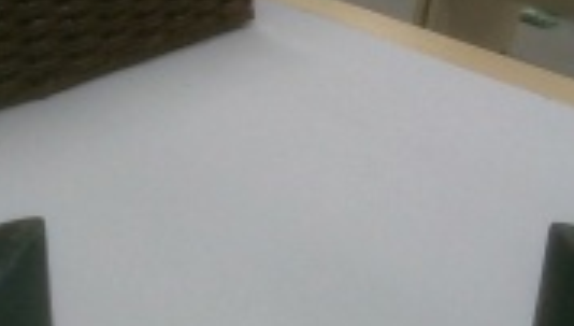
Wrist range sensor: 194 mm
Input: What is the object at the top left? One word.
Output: Basket
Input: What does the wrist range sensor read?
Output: The wrist range sensor reads 194 mm.
Input: Can you estimate how far the white tabletop at (272,179) is from pixel (362,288)?
Output: approx. 8.6 centimetres
Input: Pixel (362,288) or pixel (175,66), farther from camera?
Output: pixel (175,66)
Input: Of pixel (307,108) and the white tabletop at (272,179), which lies nearer to the camera?
Output: the white tabletop at (272,179)
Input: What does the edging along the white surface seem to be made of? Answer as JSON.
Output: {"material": "wood"}
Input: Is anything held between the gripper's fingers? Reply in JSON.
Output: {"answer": "no"}
Input: What's the depth of pixel (153,124) in this frame?
Output: approx. 38.8 centimetres
